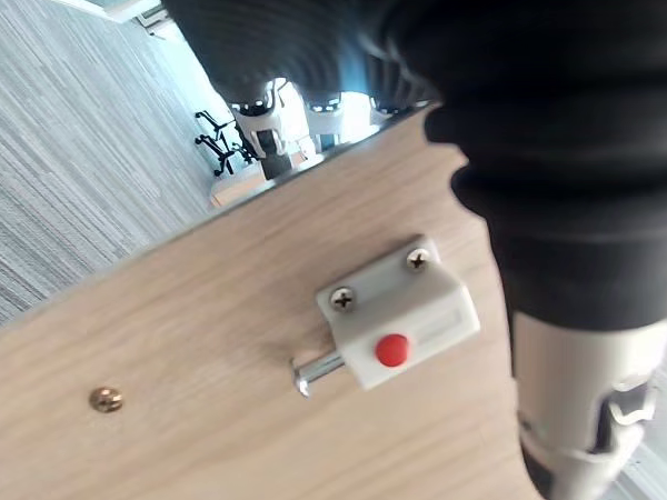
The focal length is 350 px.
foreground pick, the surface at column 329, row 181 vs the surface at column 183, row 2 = The surface at column 183, row 2.
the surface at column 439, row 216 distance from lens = 4.4 in.
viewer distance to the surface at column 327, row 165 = 4.1 in.
